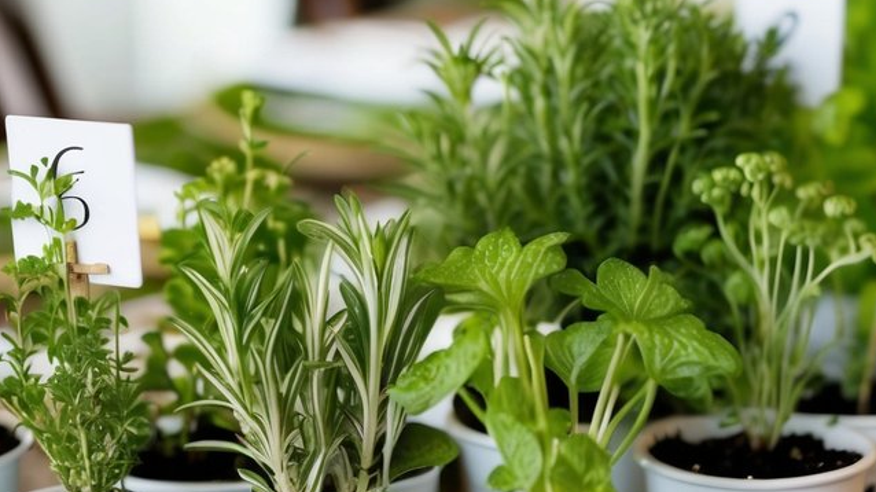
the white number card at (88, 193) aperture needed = 0.05 m
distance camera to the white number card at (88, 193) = 1.00 m
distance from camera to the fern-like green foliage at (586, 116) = 1.11 m
